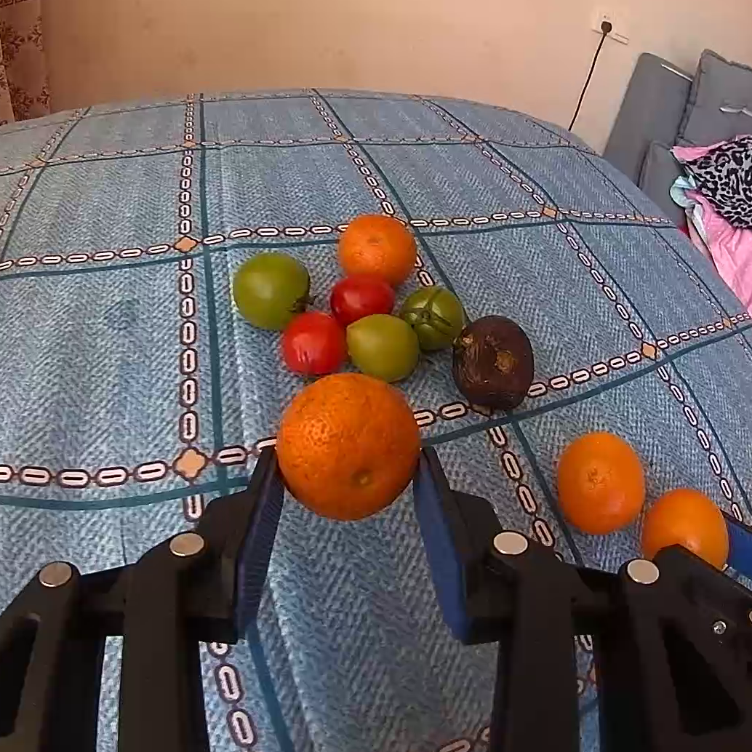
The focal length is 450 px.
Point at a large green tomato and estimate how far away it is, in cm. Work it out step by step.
Location: (270, 284)
Edge pixels: (243, 316), (298, 261)
Size in the image = √((298 − 243)² + (316 − 261)²) = 78 px
Actual size ≈ 3.4 cm
Depth = focal length × actual size ÷ size in the image = 450 × 3.4 ÷ 78 = 19.6 cm
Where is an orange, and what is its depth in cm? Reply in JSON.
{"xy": [348, 438], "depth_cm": 10.2}
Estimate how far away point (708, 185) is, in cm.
96.2
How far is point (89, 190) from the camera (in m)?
0.253
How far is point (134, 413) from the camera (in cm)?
16.5
